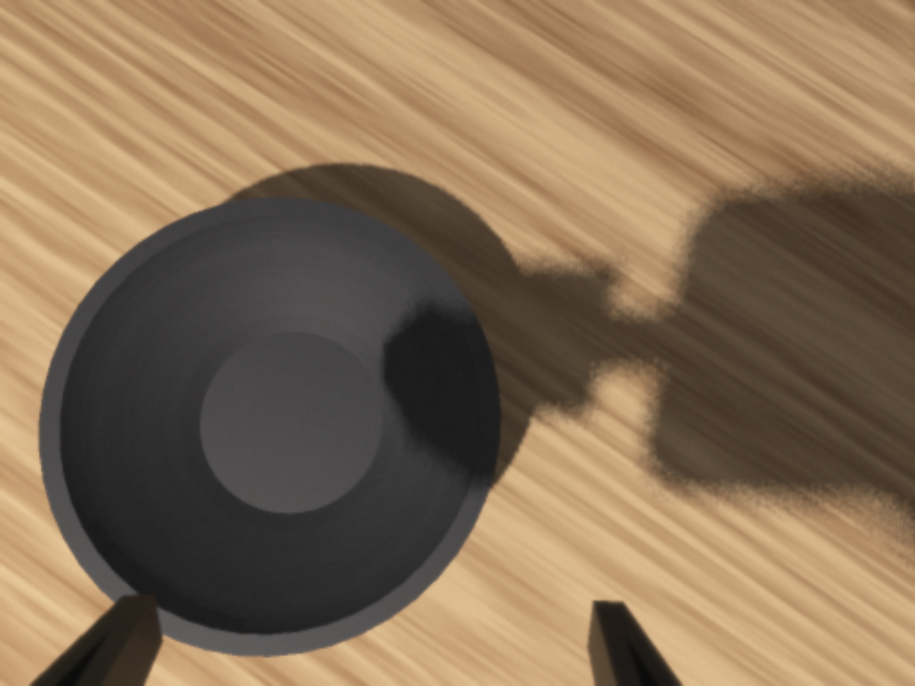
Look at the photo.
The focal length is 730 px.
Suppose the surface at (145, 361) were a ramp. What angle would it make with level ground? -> ~42 deg
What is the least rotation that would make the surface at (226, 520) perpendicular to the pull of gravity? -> ~38 deg
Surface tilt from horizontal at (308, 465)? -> ~0 deg
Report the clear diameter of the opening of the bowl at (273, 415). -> ~98 mm
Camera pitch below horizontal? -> ~81 deg
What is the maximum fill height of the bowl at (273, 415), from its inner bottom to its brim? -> ~24 mm
